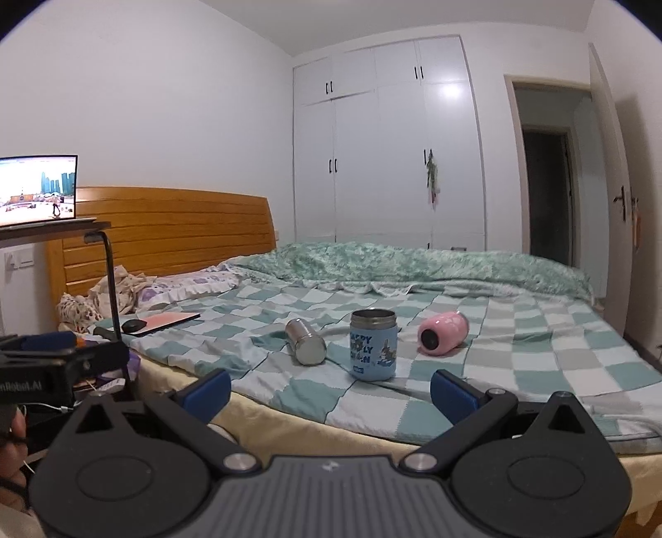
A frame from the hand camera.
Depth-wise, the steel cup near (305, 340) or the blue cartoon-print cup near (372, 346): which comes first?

the blue cartoon-print cup

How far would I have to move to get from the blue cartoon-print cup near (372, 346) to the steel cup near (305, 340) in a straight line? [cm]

15.0 cm

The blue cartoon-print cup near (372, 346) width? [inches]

3.1 in

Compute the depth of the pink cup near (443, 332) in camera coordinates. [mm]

590 mm

